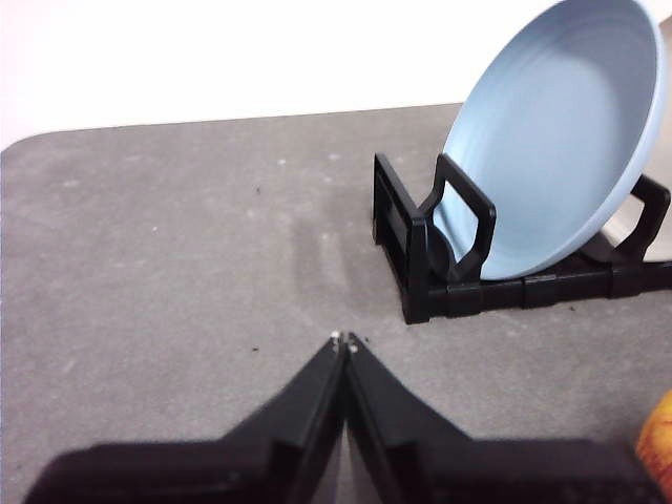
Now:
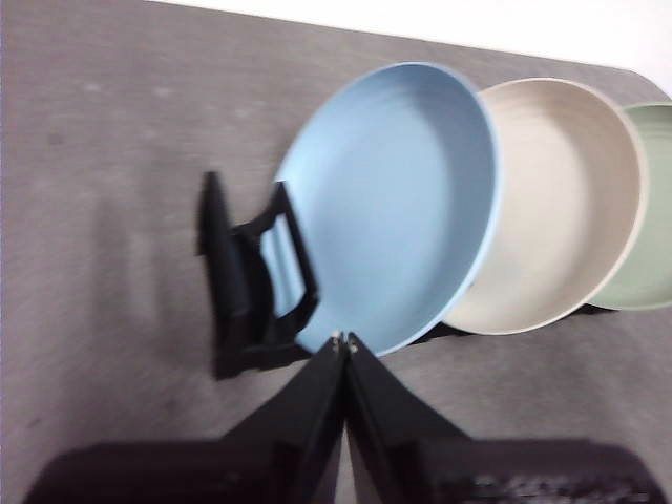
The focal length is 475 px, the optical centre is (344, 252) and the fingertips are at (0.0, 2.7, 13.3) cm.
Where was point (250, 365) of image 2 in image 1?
[437, 314]
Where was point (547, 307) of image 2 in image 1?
out of view
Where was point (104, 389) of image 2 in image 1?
[309, 328]
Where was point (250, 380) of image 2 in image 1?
[439, 324]
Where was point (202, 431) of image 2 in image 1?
[397, 359]
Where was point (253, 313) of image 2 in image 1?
[433, 271]
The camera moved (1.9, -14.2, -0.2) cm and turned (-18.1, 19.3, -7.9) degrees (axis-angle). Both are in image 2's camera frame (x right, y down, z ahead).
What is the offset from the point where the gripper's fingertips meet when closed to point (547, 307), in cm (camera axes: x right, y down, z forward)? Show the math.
Match in image 1: out of view, so can't triangulate
Depth by eye ≈ 32.6 cm
Right of the camera = (x − centre x) × depth ÷ focal length = (547 − 344) × 32.6 ÷ 475 = 13.9 cm
Down from the camera = (y − centre y) × depth ÷ focal length = (307 − 252) × 32.6 ÷ 475 = 3.8 cm
From the fingertips = (right, down, depth) − fingertips = (13.9, 3.8, 32.6) − (0.0, 2.7, 13.3) = (13.9, 1.1, 19.3) cm
Between the fingers? no
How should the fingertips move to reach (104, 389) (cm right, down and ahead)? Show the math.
Match in image 1: (309, 328)
Lens distortion: small
Without the rotation = (309, 328) rotated by (18.1, -19.3, 7.9) degrees = (136, 158)
Disparity in y = 158 − 389 = -231 px
Pixels from centre = 158 − 252 = -94 px
Depth = (focal length × move down − pixels from centre × move ahead) ÷ disparity = (475 × (-14.2) − (-94) × (-0.2)) ÷ (-231) = (-6745 − 18.8) ÷ (-231) = -6763.8 ÷ (-231) = 29.3 cm
Right of the camera ≈ -14.6 cm
Down from the camera ≈ 8.3 cm
From the fingertips = (right, down, depth) − fingertips = (-14.6, 8.3, 29.3) − (0.0, 2.7, 13.3) = (-14.6, 5.6, 16.0) cm
Between the fingers? no
